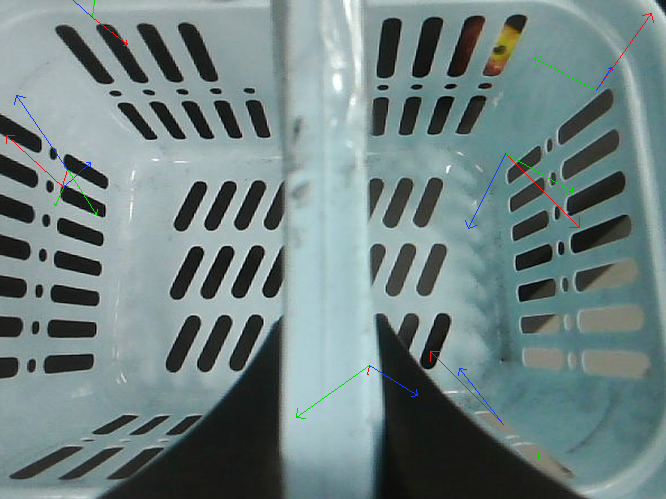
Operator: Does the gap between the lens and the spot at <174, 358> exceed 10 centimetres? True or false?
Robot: true
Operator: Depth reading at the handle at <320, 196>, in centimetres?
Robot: The handle at <320, 196> is at a depth of 8.8 centimetres.
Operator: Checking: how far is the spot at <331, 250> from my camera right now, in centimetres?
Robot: From the viewpoint of this photo, the spot at <331, 250> is 8.6 centimetres away.
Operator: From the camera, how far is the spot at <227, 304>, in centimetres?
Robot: From the lens, the spot at <227, 304> is about 33.2 centimetres away.
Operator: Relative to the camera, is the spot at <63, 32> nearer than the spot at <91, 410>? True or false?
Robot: true
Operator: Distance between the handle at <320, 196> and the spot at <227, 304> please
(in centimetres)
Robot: Going straight from the handle at <320, 196> to the spot at <227, 304> covers 25.5 centimetres.
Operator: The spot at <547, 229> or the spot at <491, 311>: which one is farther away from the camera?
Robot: Of the pair the spot at <547, 229> and the spot at <491, 311>, the one farther out is the spot at <491, 311>.
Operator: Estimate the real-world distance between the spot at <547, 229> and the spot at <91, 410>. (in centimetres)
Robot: The spot at <547, 229> and the spot at <91, 410> are 25.0 centimetres apart.
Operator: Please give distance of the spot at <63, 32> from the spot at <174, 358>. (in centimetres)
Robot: The segment joining the spot at <63, 32> and the spot at <174, 358> has a length of 18.5 centimetres.
